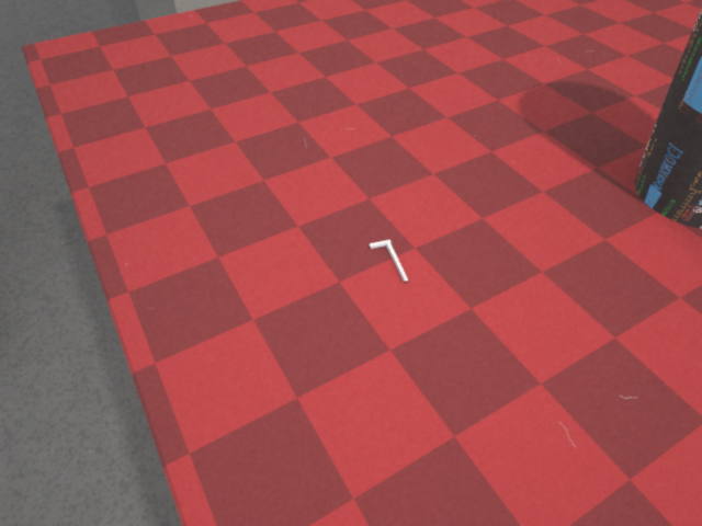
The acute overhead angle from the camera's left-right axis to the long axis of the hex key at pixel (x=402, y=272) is 74 degrees.
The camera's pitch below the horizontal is 48 degrees.
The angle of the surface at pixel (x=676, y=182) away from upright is 6 degrees.
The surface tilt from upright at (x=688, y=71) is 4 degrees.
